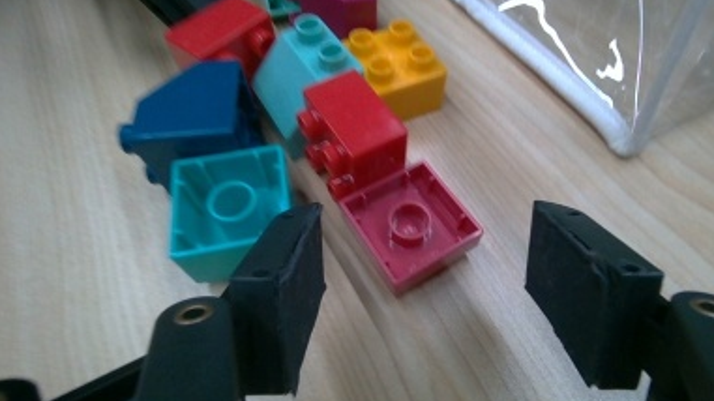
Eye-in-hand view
The glossy red brick at pixel (416, 227) is the target; the vertical direction the yellow brick at pixel (403, 66) needs to travel in the image is down.
Which way the teal hollow brick at pixel (229, 188) moves to reach the yellow brick at pixel (403, 66), left or right in the image: right.
Sliding the teal hollow brick at pixel (229, 188) over to the yellow brick at pixel (403, 66) would move it in the image in this vertical direction: up.
Moving the teal hollow brick at pixel (229, 188) over to the glossy red brick at pixel (416, 227) requires a horizontal shift in the frame to the right.
